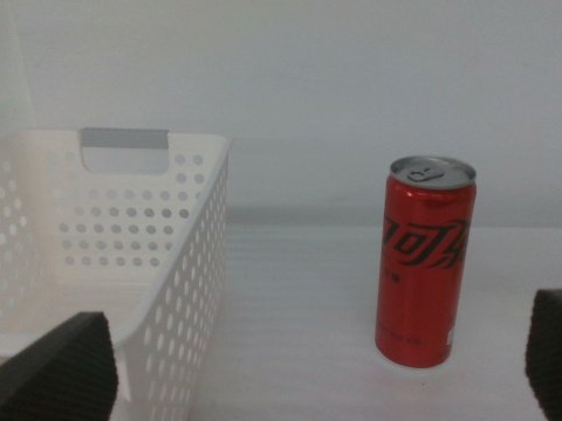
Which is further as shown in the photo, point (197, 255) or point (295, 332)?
point (295, 332)

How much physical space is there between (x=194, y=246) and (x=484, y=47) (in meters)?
0.401

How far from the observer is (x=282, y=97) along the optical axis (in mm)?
576

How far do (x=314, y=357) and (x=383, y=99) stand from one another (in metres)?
0.298

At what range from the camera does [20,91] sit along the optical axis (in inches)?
22.37

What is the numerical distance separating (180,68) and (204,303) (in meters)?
0.297

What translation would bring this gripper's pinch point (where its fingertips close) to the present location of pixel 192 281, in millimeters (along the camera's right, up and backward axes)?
(-59, -11, -184)

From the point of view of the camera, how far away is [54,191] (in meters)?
0.453

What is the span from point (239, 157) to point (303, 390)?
0.307 metres

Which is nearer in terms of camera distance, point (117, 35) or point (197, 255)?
point (197, 255)

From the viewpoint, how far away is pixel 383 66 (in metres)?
0.555

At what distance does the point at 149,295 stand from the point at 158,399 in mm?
65

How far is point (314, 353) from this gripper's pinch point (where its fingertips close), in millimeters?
307

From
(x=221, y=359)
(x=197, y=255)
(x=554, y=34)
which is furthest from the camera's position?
(x=554, y=34)

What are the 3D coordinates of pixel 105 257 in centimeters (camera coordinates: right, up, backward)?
(-15.2, -4.1, -47.0)

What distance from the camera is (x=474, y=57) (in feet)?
1.794

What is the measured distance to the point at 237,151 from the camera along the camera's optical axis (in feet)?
1.991

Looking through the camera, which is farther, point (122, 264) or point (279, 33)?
point (279, 33)

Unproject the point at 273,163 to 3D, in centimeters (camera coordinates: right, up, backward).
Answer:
(-0.9, 5.5, -61.2)

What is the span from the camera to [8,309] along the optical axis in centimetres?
41.2

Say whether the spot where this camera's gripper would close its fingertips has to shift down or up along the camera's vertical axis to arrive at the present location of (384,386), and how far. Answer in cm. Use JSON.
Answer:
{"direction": "down", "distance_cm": 9.7}

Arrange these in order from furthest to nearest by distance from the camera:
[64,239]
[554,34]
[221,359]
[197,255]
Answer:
1. [554,34]
2. [64,239]
3. [221,359]
4. [197,255]

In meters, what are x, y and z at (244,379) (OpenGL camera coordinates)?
(-0.027, -0.123, -0.386)

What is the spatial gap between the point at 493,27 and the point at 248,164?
0.297 metres

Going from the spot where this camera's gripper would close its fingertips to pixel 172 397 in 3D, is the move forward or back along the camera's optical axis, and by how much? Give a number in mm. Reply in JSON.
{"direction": "forward", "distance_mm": 175}

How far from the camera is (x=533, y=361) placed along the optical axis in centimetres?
11.5

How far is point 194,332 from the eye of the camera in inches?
13.18
